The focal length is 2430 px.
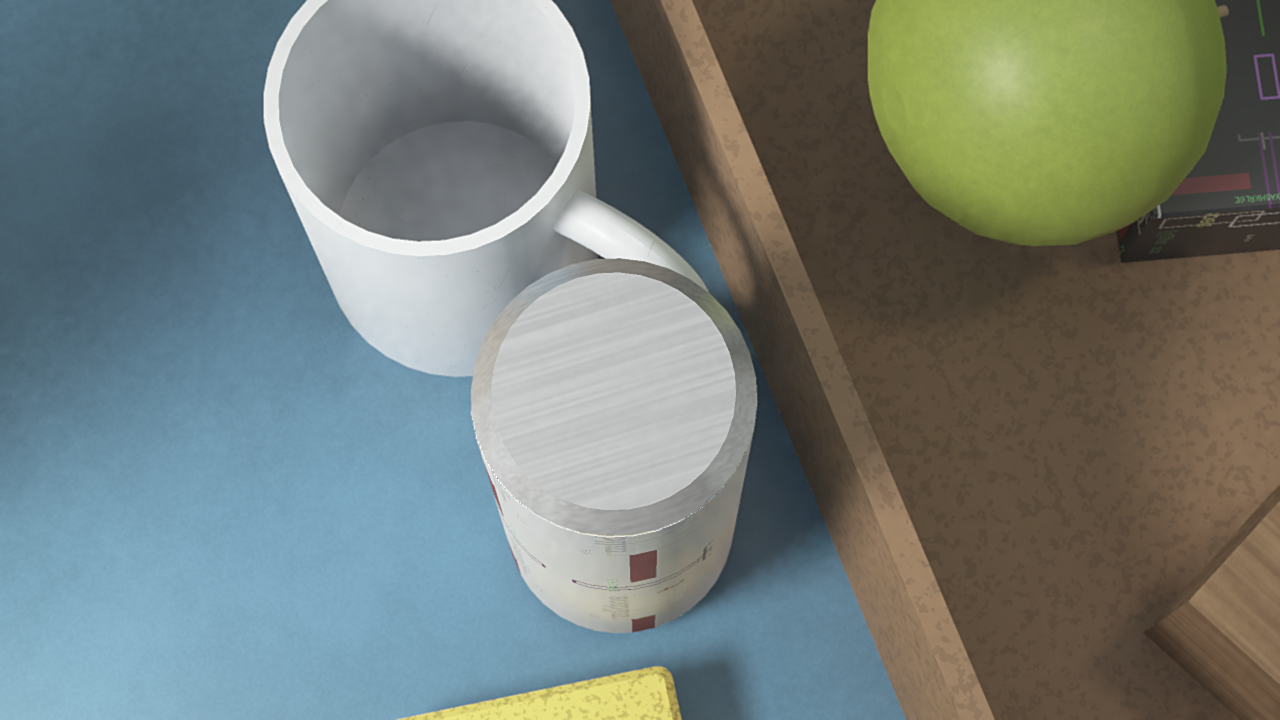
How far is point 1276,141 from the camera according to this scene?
55.8cm

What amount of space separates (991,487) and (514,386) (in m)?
0.169

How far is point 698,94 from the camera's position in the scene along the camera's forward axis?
526 millimetres

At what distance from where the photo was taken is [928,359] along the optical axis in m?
0.583

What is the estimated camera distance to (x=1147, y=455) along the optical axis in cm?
57.7

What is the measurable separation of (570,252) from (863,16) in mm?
115

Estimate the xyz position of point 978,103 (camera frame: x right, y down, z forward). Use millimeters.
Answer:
(70, -53, 500)

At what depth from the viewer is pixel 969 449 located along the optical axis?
0.577 metres

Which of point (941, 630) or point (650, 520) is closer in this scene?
point (650, 520)

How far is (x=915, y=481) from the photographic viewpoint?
0.575 meters

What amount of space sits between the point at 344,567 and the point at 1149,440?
19.3cm

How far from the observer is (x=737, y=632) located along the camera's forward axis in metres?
0.570

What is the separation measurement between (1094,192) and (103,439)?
0.241 meters

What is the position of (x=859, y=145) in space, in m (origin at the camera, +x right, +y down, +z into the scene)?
(0.054, -0.053, 0.597)

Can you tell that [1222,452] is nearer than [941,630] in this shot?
No

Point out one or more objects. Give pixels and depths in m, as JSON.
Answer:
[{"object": "mug", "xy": [441, 164], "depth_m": 0.594}]

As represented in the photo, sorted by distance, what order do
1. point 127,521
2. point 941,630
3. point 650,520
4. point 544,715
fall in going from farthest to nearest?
point 127,521 > point 544,715 > point 941,630 > point 650,520

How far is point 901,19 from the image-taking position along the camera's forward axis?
51.5cm
